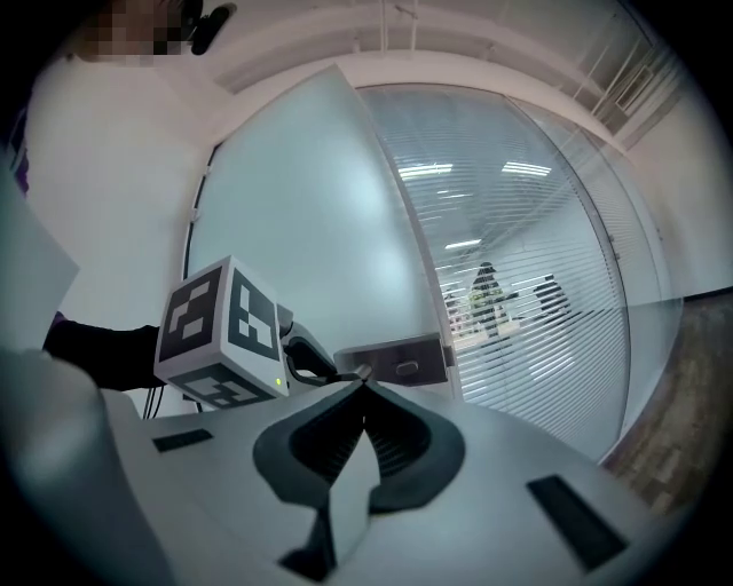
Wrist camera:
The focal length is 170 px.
Operator: Can you see whether the handle plate at (395, 362) or the point at (430, 316) is farther from the camera?
Robot: The point at (430, 316).
Operator: Can you see whether the point at (470, 323) or the point at (286, 172) is farther from the camera?
Robot: The point at (286, 172).
Operator: Can you see whether the point at (246, 215) or the point at (522, 272) is farther from the camera?
Robot: The point at (246, 215).
Operator: Can you see whether the point at (252, 343) or the point at (335, 283) is farther from the camera?
Robot: The point at (335, 283).
Operator: Distance of the point at (252, 343) relative to the handle plate at (395, 362)? I need it in centimetres. Roughly is fine. Write numbers in words.
Robot: Nineteen centimetres.
Operator: How far is the point at (470, 323) located from the point at (430, 316)? I need it in centimetres. Roughly is fine. Write numbers in words.
Robot: Eleven centimetres.
